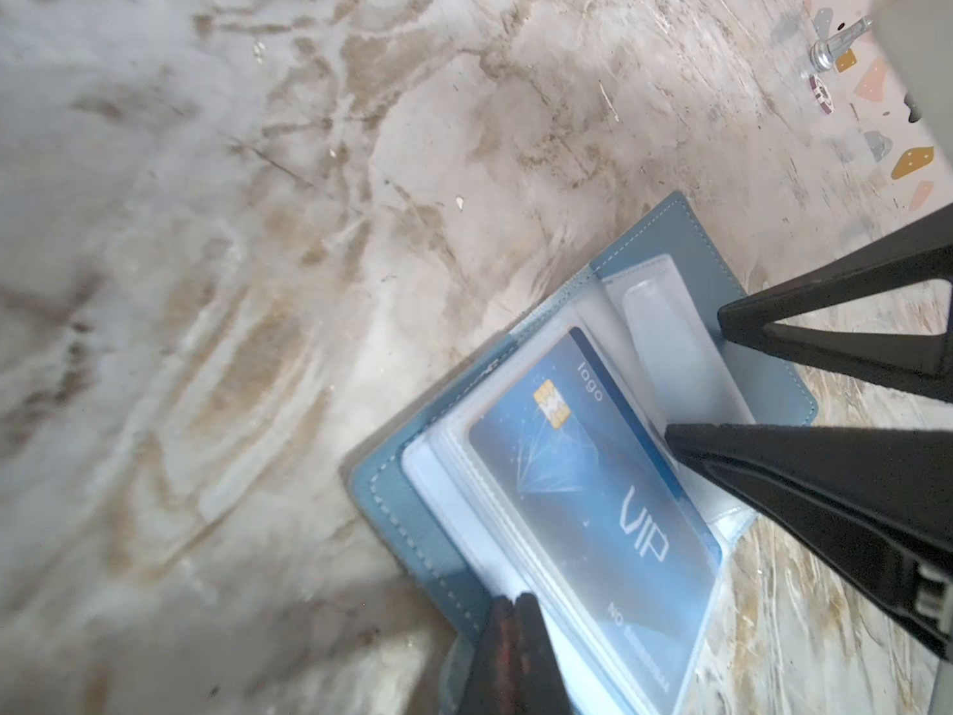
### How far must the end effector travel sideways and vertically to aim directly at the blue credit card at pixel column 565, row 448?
I'd say 1.3 cm to the right and 2.2 cm up.

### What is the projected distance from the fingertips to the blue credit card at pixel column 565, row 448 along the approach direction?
Around 2.8 cm forward.

